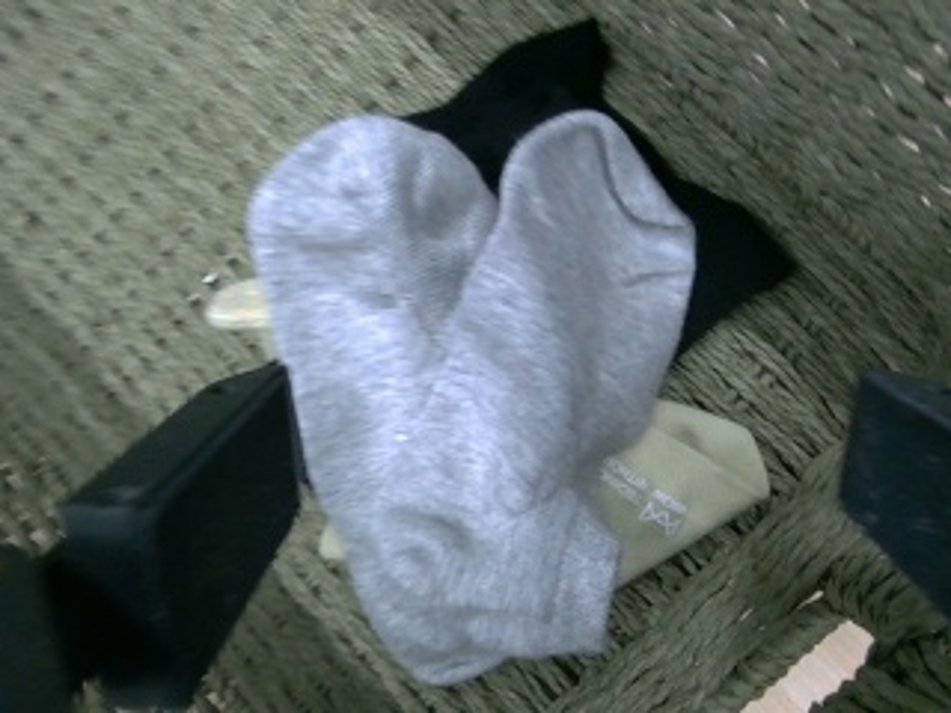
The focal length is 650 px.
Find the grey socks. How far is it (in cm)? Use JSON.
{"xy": [479, 387], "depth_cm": 15.9}
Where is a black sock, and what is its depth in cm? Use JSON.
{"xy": [569, 90], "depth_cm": 18.4}
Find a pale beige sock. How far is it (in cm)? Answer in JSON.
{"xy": [682, 482], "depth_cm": 18.2}
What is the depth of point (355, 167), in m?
0.144
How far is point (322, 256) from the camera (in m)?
0.149
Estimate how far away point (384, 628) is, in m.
0.179
